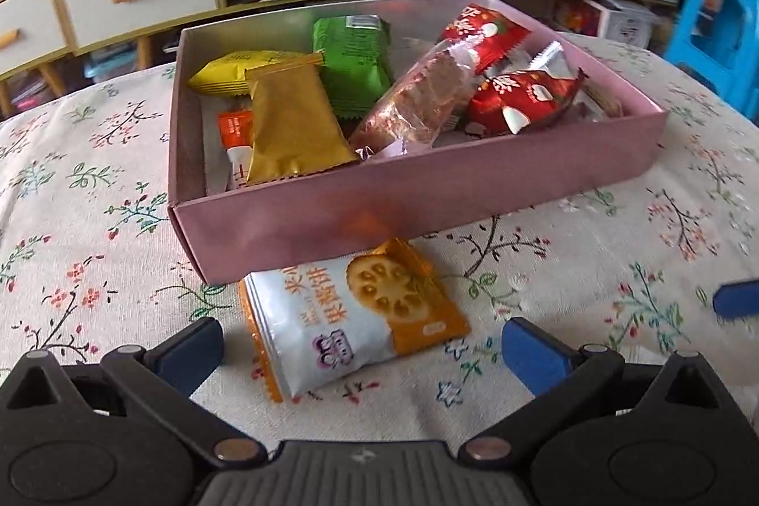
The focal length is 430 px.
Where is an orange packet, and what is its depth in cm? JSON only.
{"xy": [354, 315], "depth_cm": 14.2}
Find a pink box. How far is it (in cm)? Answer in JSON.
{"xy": [423, 203], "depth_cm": 17.2}
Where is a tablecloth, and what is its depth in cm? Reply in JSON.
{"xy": [50, 237], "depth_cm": 18.7}
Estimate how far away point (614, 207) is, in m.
0.200
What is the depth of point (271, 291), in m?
0.149
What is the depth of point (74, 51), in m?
0.806
